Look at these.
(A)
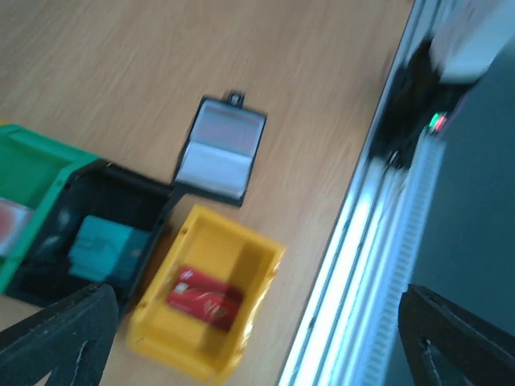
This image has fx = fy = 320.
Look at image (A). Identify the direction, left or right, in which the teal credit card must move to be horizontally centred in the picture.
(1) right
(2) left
1

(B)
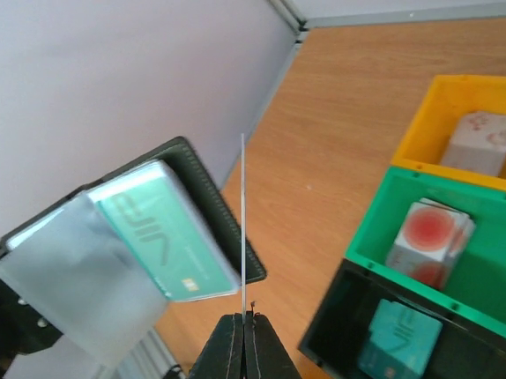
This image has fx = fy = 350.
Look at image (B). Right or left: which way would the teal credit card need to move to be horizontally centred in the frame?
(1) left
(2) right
2

